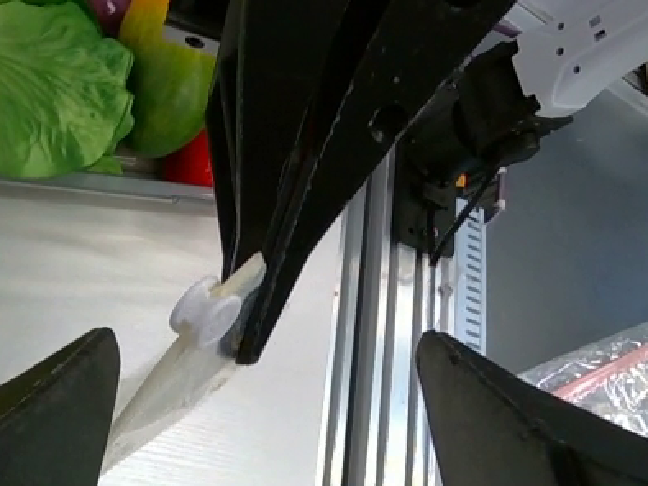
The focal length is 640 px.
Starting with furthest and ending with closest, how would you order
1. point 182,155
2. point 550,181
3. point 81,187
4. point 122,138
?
1. point 550,181
2. point 182,155
3. point 122,138
4. point 81,187

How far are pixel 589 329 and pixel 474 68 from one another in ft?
1.107

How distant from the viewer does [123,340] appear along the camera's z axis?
0.413 metres

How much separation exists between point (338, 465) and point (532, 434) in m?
0.416

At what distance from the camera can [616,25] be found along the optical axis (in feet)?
1.466

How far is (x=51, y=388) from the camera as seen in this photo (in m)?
0.103

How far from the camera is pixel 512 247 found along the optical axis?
68.1 cm

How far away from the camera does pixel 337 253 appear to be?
0.546 metres

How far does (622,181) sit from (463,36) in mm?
816

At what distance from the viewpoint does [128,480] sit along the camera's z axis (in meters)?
0.387

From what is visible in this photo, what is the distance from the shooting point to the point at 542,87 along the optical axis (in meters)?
0.492

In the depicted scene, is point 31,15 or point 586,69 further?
point 586,69

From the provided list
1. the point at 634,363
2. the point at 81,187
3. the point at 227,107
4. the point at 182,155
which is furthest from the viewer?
the point at 634,363

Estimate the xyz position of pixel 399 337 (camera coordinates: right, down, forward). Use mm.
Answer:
(64, 81, 553)

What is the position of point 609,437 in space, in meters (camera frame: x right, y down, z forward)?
(0.040, 0.027, 0.091)

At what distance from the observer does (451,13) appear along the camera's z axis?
4.81 inches

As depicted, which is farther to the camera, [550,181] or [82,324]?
[550,181]

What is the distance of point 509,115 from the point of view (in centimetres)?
51.3

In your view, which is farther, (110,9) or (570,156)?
(570,156)

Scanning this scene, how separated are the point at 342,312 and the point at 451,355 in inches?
15.75

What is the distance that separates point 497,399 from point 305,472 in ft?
1.267

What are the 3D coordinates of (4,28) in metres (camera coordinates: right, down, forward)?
(-0.167, -0.112, 0.325)

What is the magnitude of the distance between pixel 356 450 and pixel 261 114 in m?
0.404
